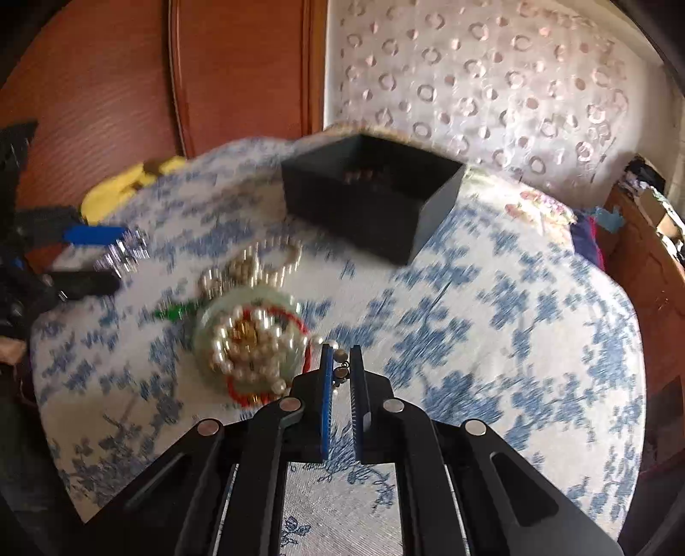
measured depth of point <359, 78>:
1654 millimetres.
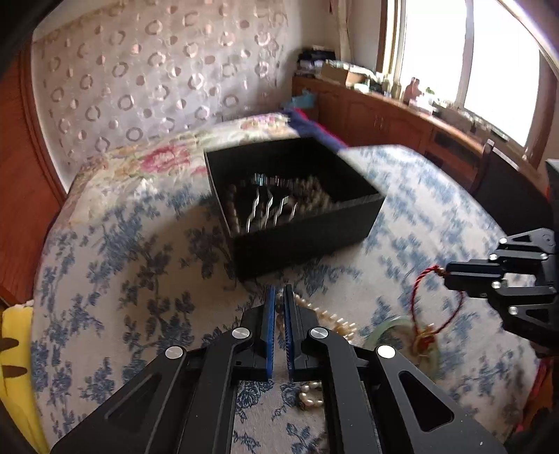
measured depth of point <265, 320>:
91 millimetres.
